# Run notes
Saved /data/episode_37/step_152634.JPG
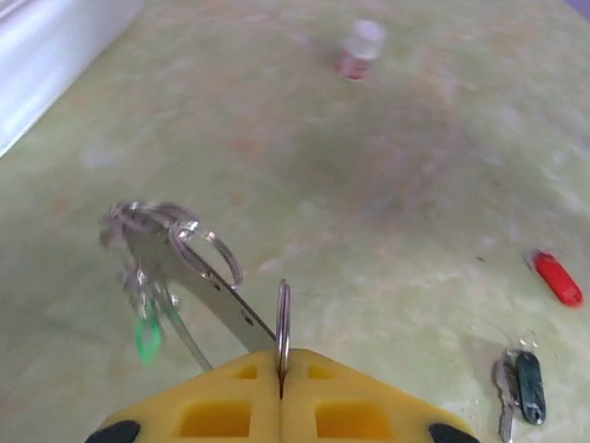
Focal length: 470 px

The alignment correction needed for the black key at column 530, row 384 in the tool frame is 0.17 metres to the right and 0.20 metres down.
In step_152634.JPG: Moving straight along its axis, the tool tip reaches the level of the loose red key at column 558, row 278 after 0.23 metres.
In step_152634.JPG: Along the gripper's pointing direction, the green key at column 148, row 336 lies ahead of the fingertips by 0.14 metres.
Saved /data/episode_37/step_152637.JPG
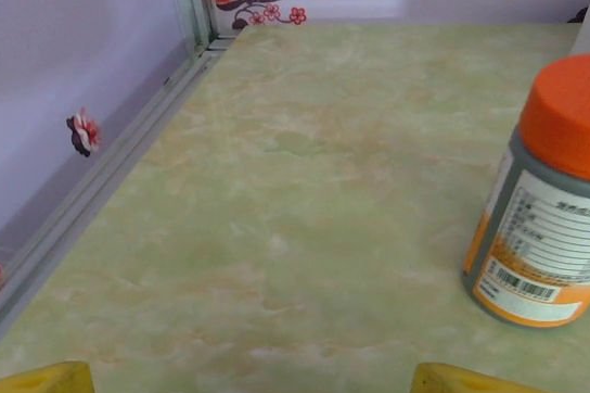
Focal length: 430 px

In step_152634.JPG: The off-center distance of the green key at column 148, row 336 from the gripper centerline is 0.08 metres to the left.
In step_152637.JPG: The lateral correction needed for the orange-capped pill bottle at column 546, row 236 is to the right.
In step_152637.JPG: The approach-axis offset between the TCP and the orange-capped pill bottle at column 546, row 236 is 0.07 metres.
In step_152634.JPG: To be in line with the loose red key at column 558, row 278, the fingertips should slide 0.23 metres to the right.
